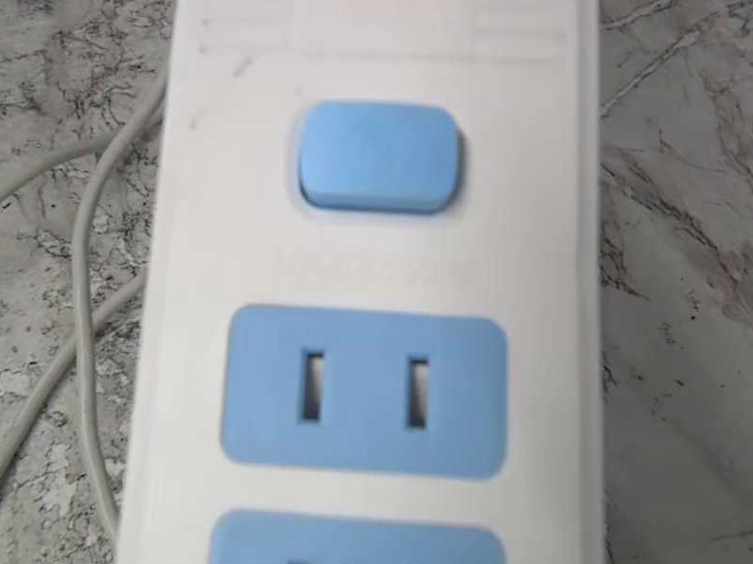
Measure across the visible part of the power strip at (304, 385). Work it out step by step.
True size ~ 5.3 cm
Edges: (137, 385), (599, 387)
Size in pixels = sqrt((599 - 137)**2 + (387 - 385)**2) = 462 px
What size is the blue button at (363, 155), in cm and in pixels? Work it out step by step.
True size ~ 2.0 cm
Edges: (299, 152), (459, 161)
Size in pixels = sqrt((459 - 299)**2 + (161 - 152)**2) = 160 px
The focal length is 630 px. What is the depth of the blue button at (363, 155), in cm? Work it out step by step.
Distance from the camera = focal length * true size / size in pixels = 630 * 2.0 / 160 = 7.9 cm
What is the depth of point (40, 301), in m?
0.298
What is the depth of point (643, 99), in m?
0.387
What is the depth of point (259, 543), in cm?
6.8
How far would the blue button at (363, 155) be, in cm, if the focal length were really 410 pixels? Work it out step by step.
Distance from the camera = focal length * true size / size in pixels = 410 * 2.0 / 160 = 5.1 cm
